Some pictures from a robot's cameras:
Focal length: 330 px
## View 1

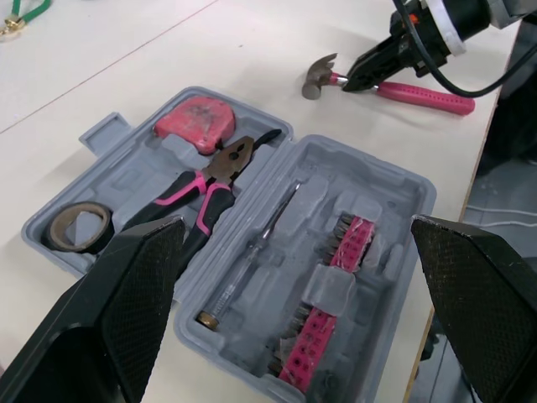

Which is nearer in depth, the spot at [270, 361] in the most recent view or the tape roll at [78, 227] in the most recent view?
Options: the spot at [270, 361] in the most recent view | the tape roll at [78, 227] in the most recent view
the spot at [270, 361] in the most recent view
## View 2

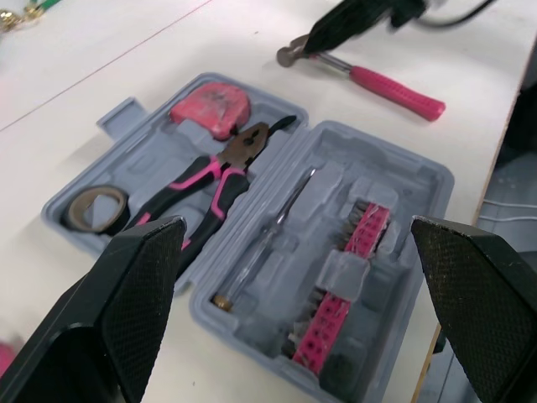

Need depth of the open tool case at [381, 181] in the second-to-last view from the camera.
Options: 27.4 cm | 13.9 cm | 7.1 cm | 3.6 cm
27.4 cm
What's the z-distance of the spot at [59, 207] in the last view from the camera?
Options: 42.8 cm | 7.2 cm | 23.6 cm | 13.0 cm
23.6 cm
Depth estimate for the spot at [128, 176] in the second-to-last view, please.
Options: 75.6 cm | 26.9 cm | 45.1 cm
26.9 cm
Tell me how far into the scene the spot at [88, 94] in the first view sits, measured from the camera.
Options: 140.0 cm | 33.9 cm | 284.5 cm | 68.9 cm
33.9 cm
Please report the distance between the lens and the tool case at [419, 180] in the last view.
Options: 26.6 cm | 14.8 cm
26.6 cm
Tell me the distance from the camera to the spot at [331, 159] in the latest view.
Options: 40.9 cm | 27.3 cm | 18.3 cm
27.3 cm
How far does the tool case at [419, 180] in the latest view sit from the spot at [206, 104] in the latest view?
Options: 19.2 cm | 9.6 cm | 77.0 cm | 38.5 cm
19.2 cm
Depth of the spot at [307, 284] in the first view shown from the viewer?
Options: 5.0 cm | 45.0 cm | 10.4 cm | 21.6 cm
21.6 cm
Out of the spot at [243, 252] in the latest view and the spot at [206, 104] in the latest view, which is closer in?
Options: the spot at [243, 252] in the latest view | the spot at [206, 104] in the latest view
the spot at [243, 252] in the latest view
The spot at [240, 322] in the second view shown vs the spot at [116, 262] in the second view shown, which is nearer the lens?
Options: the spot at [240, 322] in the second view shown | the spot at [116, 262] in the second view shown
the spot at [116, 262] in the second view shown
